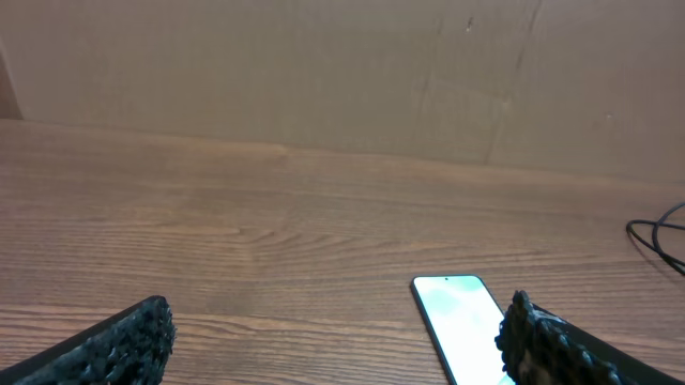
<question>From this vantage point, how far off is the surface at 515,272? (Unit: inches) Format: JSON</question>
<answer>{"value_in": 15.3}</answer>
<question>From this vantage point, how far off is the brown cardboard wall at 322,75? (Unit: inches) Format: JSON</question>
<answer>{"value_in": 22.5}</answer>
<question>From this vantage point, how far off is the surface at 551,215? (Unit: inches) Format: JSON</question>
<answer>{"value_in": 20.2}</answer>
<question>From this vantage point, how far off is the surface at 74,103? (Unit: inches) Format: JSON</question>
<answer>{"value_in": 22.8}</answer>
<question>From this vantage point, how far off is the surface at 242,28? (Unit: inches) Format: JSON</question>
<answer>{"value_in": 21.0}</answer>
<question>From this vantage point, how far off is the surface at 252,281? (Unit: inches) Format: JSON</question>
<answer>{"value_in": 13.0}</answer>
